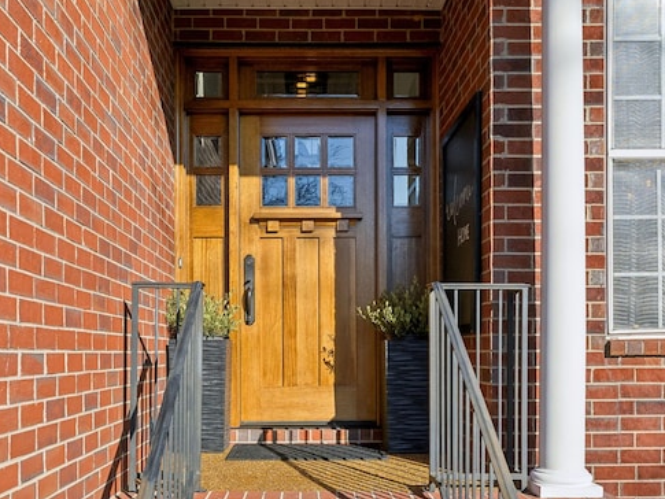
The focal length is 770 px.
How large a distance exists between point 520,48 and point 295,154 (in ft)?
5.47

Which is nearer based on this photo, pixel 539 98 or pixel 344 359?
pixel 539 98

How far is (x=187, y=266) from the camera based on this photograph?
4677 mm

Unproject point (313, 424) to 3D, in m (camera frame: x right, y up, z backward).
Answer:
(-0.12, -1.04, -4.61)

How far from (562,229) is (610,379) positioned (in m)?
0.79

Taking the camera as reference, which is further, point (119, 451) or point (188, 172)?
point (188, 172)

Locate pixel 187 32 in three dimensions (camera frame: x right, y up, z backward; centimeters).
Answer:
(-88, 132, -468)

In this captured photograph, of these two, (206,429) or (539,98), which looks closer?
(539,98)

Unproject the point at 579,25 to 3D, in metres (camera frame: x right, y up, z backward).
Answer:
(1.00, 0.91, -3.16)

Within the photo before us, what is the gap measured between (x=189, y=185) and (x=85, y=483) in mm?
2397

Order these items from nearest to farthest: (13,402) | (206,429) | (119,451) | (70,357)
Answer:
(13,402) → (70,357) → (119,451) → (206,429)

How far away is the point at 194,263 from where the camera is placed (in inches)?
185

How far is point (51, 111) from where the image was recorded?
235 cm

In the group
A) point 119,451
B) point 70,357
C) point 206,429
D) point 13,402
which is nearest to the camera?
point 13,402

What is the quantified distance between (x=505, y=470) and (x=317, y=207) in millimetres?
2622

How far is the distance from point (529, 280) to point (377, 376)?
1469 mm

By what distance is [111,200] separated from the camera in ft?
10.1

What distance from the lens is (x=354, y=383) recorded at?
466cm

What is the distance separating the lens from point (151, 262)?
3.86 m

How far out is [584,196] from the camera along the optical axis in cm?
336

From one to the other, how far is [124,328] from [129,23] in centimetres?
137

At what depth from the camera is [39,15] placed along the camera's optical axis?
2.25 metres

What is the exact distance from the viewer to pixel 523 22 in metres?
3.52
